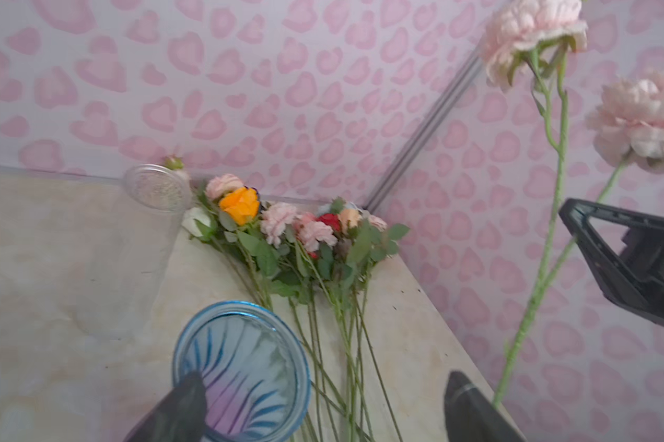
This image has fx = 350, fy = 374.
Q1. In a left-right flipped copy of this picture, which side would the vase at pixel (236, 344) be on relative to the pale pink flower at pixel (657, 118), right or left?
A1. Right.

Q2. Would the pale pink flower at pixel (657, 118) mostly fit inside a crop of the image's right half?
A2. Yes.

